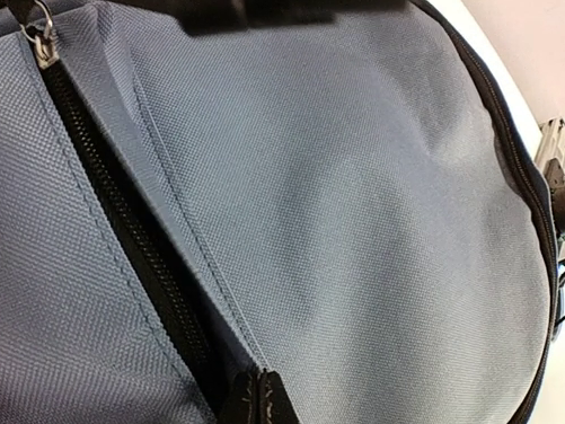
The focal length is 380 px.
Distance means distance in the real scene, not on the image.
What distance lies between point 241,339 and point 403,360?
7.3 centimetres

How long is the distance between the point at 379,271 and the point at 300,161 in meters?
0.054

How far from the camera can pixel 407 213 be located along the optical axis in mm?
162

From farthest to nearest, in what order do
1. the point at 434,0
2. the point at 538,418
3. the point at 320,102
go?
the point at 434,0 → the point at 538,418 → the point at 320,102

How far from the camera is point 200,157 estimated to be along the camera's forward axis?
0.433ft

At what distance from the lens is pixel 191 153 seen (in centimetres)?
13.1

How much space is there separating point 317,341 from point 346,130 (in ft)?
0.293

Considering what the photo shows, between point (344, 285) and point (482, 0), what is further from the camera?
point (482, 0)

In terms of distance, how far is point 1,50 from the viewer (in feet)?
0.290

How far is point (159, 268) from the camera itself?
102 mm

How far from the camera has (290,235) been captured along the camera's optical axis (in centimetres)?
13.9

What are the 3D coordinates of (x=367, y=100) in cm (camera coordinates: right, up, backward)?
(4.1, 5.3, -17.5)

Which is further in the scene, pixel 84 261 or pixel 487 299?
pixel 487 299

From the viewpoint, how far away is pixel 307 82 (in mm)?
165

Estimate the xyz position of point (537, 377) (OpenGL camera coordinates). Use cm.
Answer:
(13.5, -8.9, -16.1)

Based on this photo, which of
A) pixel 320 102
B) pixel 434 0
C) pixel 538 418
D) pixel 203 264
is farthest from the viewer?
pixel 434 0

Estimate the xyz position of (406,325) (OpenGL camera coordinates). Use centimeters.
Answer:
(5.0, -4.6, -14.5)

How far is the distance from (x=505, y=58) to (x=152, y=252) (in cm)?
58.7

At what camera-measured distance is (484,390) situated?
0.487 ft

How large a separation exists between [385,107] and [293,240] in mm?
86

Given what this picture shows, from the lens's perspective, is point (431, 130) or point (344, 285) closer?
point (344, 285)

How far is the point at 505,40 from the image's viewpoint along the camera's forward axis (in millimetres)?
470

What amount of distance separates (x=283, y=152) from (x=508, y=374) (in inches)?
5.96
